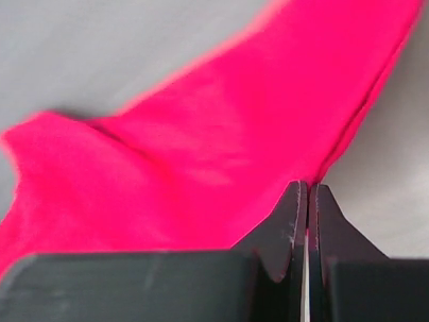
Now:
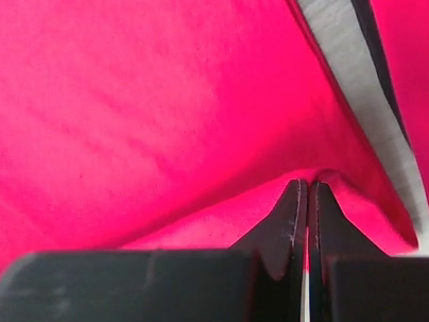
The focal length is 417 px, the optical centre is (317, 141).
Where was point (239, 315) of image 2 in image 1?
on the gripper
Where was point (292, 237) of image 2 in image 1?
on the gripper
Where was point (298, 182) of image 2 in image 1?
on the gripper
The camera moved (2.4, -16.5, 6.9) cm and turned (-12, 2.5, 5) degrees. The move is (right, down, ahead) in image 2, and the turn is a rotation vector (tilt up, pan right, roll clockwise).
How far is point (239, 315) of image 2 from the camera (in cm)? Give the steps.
Same point in image 1: it moves with the camera, so can't triangulate
Estimated depth ≈ 3.6 cm
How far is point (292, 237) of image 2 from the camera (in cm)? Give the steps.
Same point in image 1: it moves with the camera, so can't triangulate
Estimated depth ≈ 9.2 cm
